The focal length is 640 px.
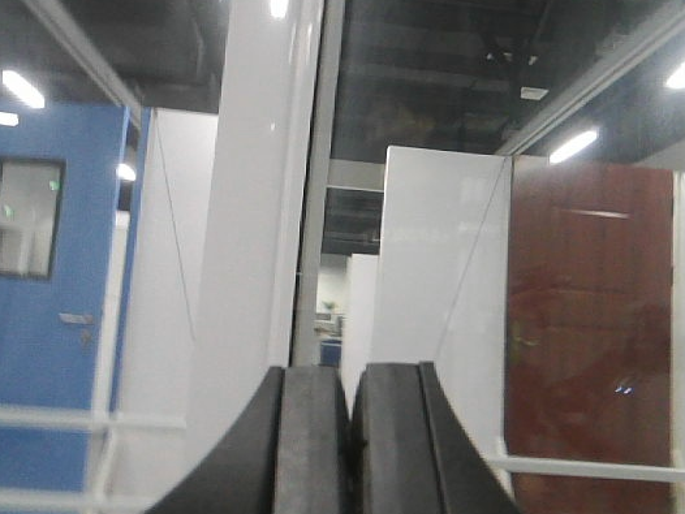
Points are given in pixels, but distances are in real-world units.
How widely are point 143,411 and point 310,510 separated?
17.47 inches

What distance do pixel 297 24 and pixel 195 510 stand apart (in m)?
0.460

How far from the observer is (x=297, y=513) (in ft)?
0.255

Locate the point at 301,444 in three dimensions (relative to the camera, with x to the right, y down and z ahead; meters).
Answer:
(-0.006, 0.026, 0.089)

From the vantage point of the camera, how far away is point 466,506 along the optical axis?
78 mm

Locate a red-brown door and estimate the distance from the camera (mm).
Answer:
[591, 353], 514 mm

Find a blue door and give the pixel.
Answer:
(25, 340)

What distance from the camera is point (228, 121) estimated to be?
47.3cm

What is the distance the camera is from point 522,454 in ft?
1.672

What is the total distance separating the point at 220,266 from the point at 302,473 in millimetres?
393

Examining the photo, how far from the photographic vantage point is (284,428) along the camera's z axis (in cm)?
9.2

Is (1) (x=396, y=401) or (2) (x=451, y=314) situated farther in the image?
(2) (x=451, y=314)

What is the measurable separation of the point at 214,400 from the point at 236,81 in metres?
0.232

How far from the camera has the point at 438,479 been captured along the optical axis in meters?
0.083

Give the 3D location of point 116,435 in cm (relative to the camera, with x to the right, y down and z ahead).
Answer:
(-16.7, 13.2, 48.4)

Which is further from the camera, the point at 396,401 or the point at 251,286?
the point at 251,286

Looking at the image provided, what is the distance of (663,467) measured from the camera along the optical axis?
1.676 ft

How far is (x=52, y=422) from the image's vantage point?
481 millimetres
